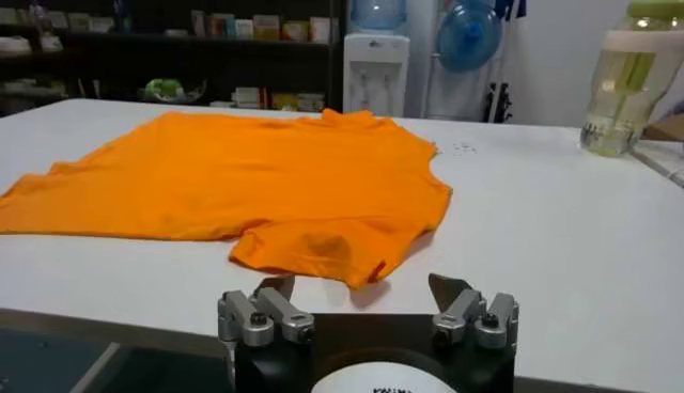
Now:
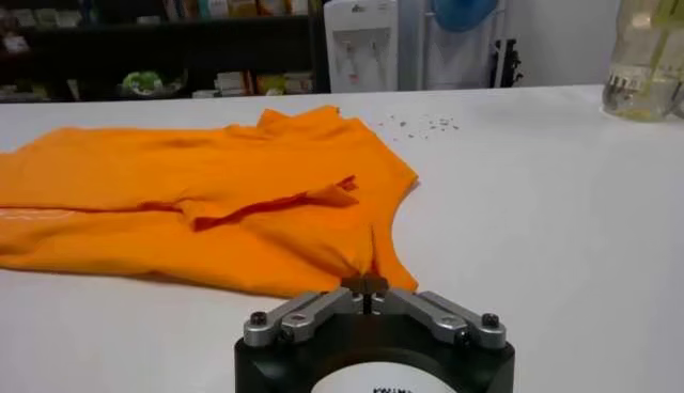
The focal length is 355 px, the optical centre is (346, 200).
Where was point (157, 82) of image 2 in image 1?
[179, 90]
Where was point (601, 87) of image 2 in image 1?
[579, 129]
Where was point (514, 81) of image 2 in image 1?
[504, 119]
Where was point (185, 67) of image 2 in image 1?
[204, 79]
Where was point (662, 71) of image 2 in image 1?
[621, 122]
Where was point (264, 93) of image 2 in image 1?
[279, 108]
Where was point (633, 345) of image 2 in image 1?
[591, 272]
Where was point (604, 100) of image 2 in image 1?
[581, 140]
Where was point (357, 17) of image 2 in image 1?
[373, 51]
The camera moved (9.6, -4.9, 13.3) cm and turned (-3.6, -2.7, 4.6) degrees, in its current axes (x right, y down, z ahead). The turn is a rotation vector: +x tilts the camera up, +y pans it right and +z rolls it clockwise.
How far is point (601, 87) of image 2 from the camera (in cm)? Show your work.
Match in image 1: (579, 129)
Lens distortion: small
Without the rotation = (579, 129) rotated by (3.6, 2.7, -4.6) degrees = (600, 83)
Shift in y = 83 - 87 = -4 px, too small to triangulate
Depth ≈ 54.7 cm
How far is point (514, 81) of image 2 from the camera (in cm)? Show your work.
Match in image 1: (504, 119)
Lens distortion: small
Without the rotation = (504, 119) rotated by (3.6, 2.7, -4.6) degrees = (519, 79)
Shift in x = 519 - 514 = 5 px, too small to triangulate
Depth ≈ 169.6 cm
